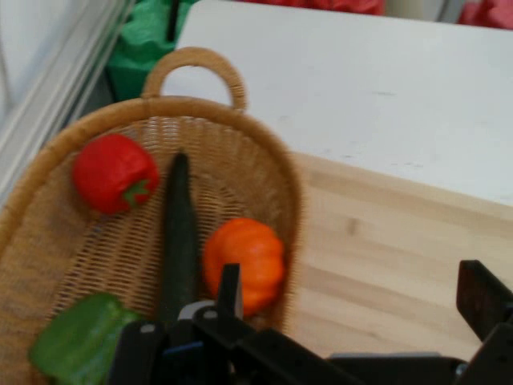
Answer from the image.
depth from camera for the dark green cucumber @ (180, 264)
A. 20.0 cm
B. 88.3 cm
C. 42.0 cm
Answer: C
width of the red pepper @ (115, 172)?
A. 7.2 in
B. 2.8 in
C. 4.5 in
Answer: B
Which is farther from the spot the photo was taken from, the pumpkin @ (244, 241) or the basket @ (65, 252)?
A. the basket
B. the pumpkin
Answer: A
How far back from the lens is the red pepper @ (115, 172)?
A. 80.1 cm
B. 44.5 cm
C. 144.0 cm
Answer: B
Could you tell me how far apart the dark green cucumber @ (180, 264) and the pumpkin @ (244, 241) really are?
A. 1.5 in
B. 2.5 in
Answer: B
